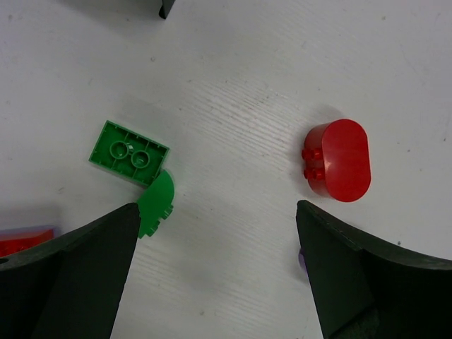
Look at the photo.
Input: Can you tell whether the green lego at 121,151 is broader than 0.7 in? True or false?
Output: true
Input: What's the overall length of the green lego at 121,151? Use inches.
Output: 1.8 in
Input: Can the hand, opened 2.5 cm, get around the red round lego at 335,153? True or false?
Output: false
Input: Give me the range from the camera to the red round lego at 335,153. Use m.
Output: 0.209 m
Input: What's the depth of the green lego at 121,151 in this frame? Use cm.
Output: 20.1 cm
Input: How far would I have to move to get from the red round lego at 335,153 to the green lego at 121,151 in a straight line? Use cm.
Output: 15.7 cm
